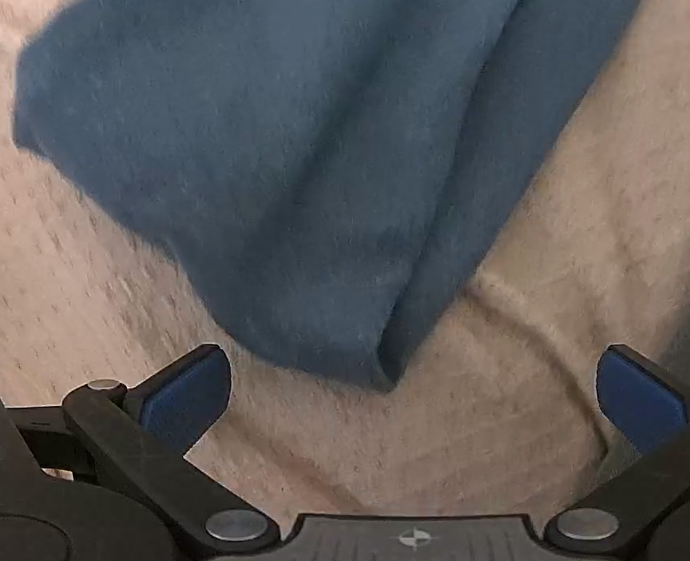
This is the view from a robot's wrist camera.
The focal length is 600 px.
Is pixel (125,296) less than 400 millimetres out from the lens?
yes
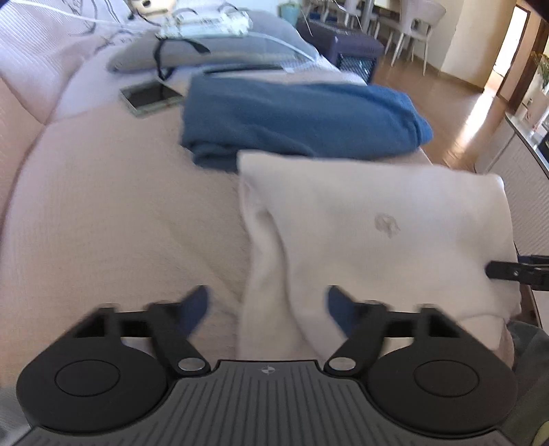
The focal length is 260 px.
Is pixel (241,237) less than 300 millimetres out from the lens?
yes
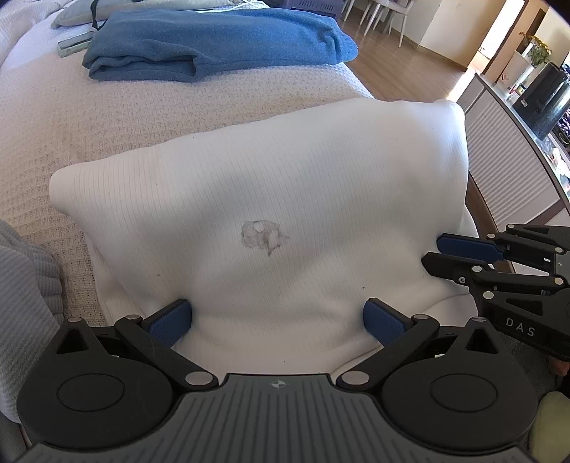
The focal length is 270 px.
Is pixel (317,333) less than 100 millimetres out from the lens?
no
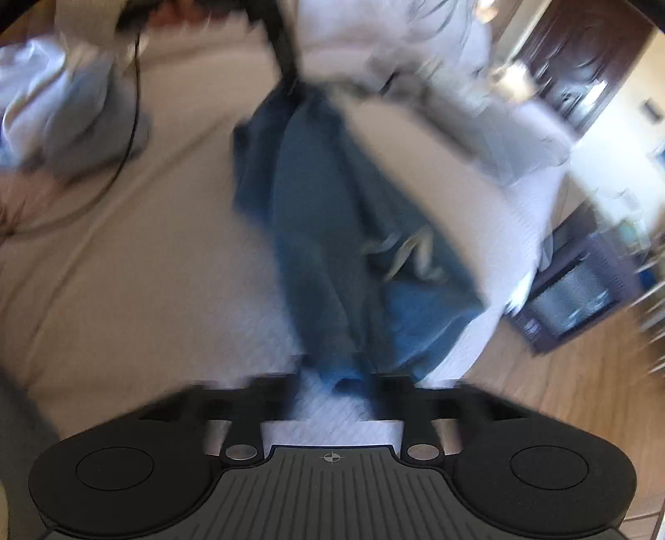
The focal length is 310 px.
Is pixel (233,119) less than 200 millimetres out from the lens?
no
